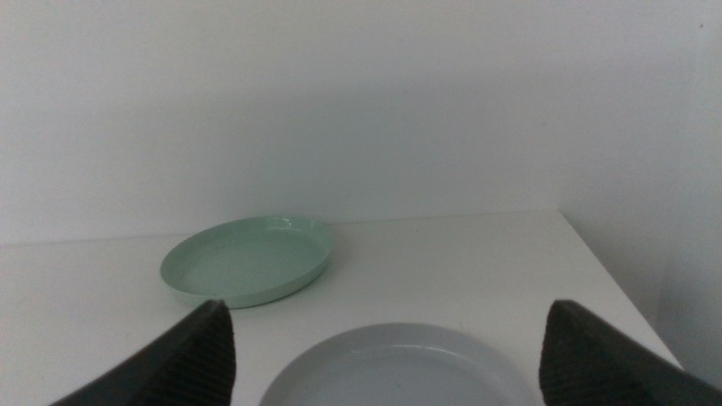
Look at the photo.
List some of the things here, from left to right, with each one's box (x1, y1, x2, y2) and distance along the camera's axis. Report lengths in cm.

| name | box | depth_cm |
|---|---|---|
| green plate | [160, 217, 333, 308] | 57.1 |
| gray plate | [261, 324, 535, 406] | 38.8 |

